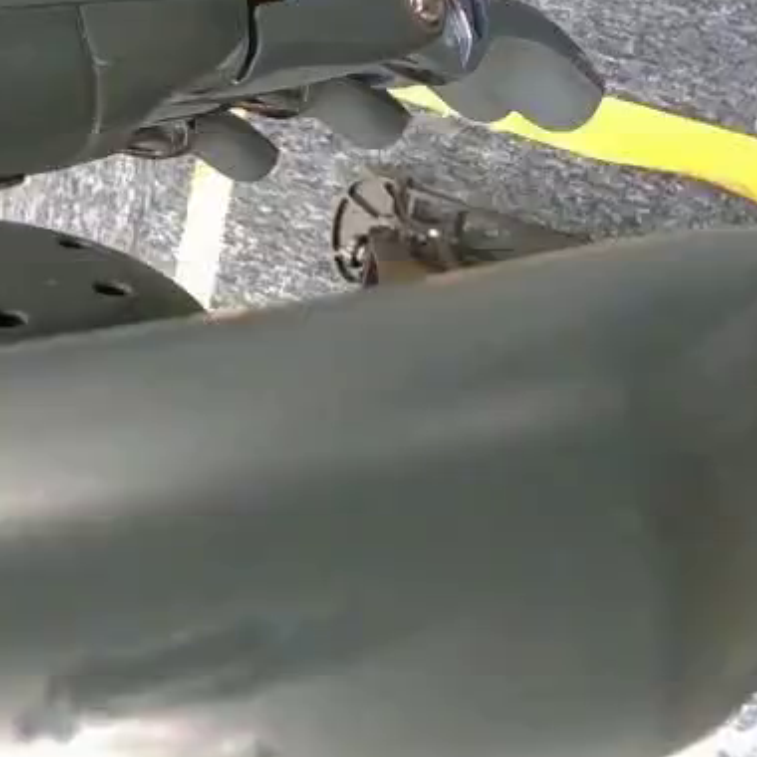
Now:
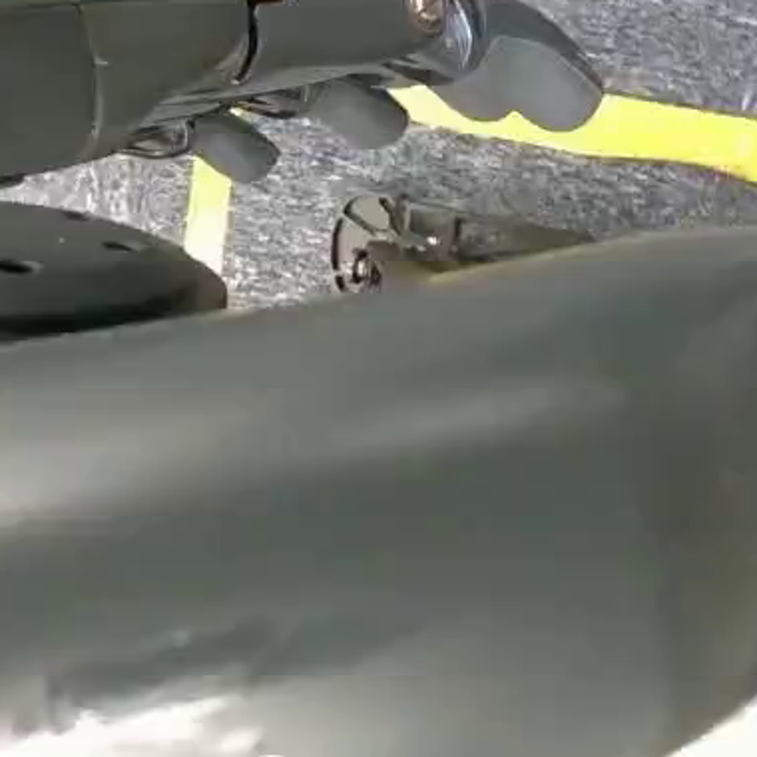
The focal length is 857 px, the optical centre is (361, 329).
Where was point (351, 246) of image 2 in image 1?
[352, 231]
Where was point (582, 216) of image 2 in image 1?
[586, 219]
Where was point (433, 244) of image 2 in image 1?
[434, 235]
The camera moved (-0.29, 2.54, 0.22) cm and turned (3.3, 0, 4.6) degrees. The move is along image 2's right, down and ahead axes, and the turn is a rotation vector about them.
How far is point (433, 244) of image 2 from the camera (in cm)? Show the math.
Same point in image 1: (434, 235)
Lens distortion: small
Corrected for the turn = (434, 235) rotated by (-3.3, 0, -4.6) degrees = (428, 279)
Shift in y = 279 - 244 = 35 px
Pixels from centre = 279 - 329 = -50 px
Depth = (focal length × move down - pixels from centre × move ahead) / shift = (857 × 2.54 - (-50) × 0.22) / 35 = (2176.78 - (-11)) / 35 = 2187.78 / 35 = 62.5 cm
